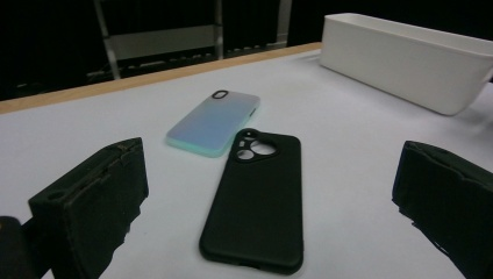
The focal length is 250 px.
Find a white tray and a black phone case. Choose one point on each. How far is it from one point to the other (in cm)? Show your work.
White tray: at (428, 65), depth ≈ 36.8 cm
Black phone case: at (252, 234), depth ≈ 19.3 cm
Offset across the image ≈ 31.9 cm
Depth offset = 36.8 − 19.3 = 17.5 cm
Straight-line distance = √(offset across the image² + depth offset²) = √(31.9² + 17.5²) = 36.4 cm
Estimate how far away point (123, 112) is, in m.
0.350
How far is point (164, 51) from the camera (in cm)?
173.1
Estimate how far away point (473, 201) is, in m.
0.063
